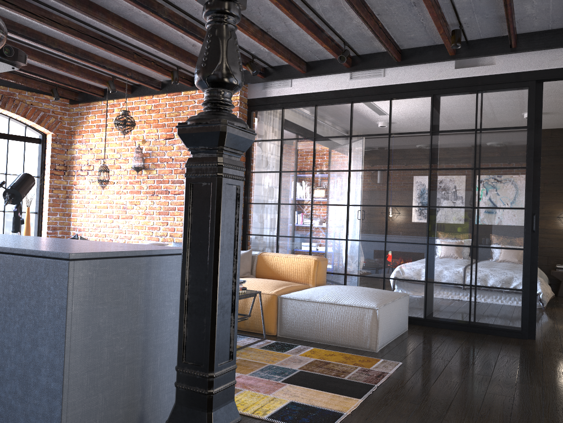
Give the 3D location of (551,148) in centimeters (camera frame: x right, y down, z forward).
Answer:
(449, -110, 811)

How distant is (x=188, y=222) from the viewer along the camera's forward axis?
1595 mm

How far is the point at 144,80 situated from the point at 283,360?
4109 millimetres

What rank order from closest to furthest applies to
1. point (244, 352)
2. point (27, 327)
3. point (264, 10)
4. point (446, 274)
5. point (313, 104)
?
point (27, 327) → point (244, 352) → point (264, 10) → point (446, 274) → point (313, 104)

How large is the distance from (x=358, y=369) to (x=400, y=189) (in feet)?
7.57

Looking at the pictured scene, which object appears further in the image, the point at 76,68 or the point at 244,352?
the point at 76,68

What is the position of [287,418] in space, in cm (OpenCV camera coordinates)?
(3, 99, 237)

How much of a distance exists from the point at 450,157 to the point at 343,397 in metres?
2.94

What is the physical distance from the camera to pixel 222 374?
1582 mm

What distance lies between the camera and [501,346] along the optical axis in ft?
13.5

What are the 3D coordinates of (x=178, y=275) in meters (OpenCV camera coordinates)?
(-0.40, 0.23, 1.88)

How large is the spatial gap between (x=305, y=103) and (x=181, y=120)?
65.4 inches

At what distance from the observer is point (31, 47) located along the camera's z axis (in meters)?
5.20

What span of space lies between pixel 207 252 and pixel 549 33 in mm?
4053

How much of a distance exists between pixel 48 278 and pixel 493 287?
4.14 meters

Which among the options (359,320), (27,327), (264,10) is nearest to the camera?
(27,327)

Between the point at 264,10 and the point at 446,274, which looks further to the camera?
the point at 446,274

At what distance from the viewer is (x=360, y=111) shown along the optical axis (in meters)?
5.26

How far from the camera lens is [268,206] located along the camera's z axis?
5.75 metres

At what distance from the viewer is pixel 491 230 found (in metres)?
4.61

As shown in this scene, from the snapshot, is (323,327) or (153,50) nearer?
(323,327)

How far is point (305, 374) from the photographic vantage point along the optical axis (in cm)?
308

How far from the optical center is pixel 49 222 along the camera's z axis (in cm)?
696
